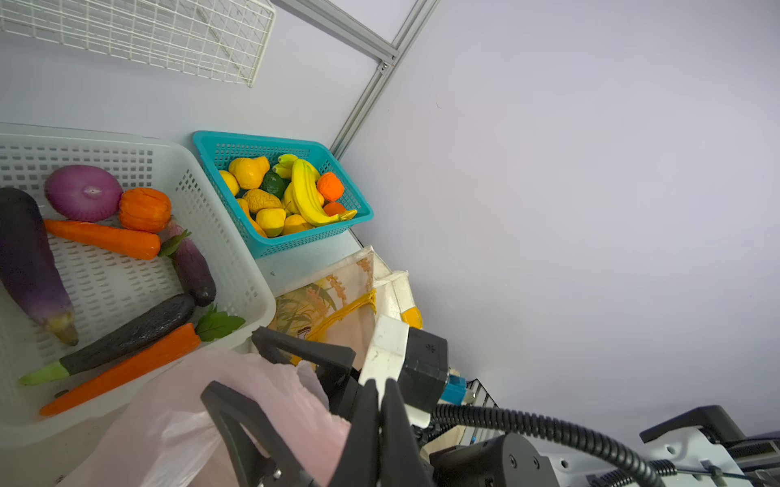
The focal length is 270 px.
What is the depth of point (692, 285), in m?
0.485
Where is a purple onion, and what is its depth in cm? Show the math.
Pixel: (82, 190)
Endpoints: (78, 220), (86, 165)
Span in pixels = √((86 - 78)² + (220 - 165)²) = 56 px
Real span ≈ 7.1 cm
Depth = focal length × real span / span in pixels = 270 × 7.1 / 56 = 34.2 cm
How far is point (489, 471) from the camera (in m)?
0.165
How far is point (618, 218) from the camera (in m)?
0.520
